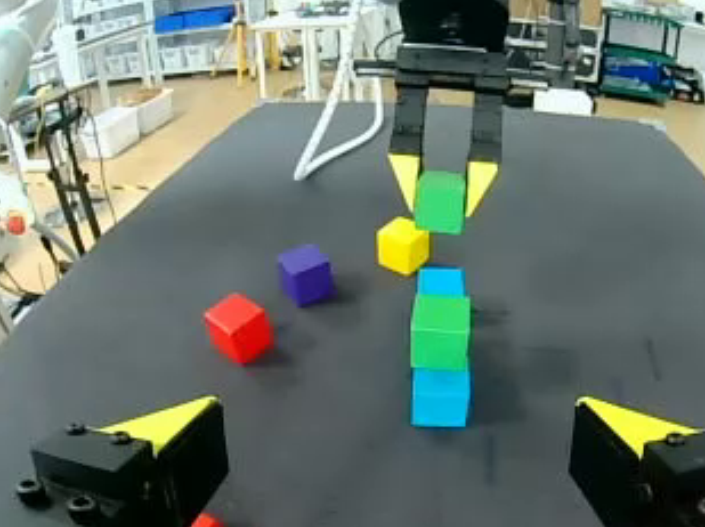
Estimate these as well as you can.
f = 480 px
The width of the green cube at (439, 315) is three centimetres.
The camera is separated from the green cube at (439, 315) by twenty-five centimetres.
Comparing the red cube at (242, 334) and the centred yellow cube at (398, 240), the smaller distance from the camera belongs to the red cube.
